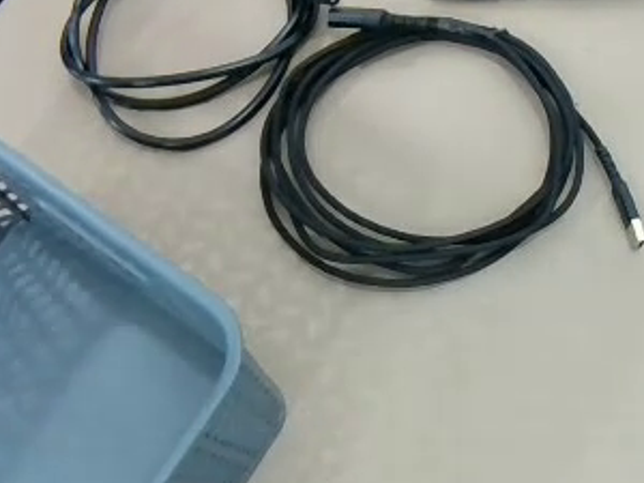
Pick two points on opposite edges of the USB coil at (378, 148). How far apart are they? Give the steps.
Physical size: about 17.2 cm
Edge pixels: (260, 170), (578, 111)
Size in the image = sqrt((578 - 260)^2 + (170 - 111)^2) = 323 px
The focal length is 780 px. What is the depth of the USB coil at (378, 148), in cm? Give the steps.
Distance = focal length * physical size / size in the image = 780 * 17.2 / 323 = 41.5 cm
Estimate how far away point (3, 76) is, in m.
0.445
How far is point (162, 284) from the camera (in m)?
0.290
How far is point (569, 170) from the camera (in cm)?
40.0
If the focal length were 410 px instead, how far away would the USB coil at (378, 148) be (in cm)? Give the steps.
Distance = focal length * physical size / size in the image = 410 * 17.2 / 323 = 21.8 cm
